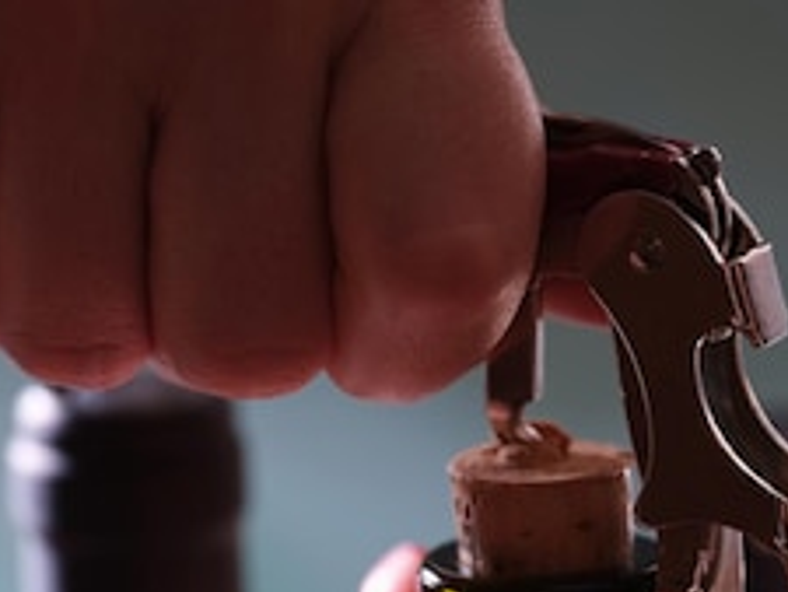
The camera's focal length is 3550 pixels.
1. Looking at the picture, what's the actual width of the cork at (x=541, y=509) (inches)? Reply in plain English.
The physical width of the cork at (x=541, y=509) comes out to 0.9 in.
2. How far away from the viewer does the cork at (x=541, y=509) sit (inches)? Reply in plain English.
The cork at (x=541, y=509) sits 17.7 in from the camera.
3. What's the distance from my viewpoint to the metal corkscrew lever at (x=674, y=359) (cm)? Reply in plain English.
The distance from the camera to the metal corkscrew lever at (x=674, y=359) is 43.5 cm.
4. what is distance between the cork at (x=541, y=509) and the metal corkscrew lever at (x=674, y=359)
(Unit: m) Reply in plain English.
distance from the cork at (x=541, y=509) to the metal corkscrew lever at (x=674, y=359) is roughly 0.029 m
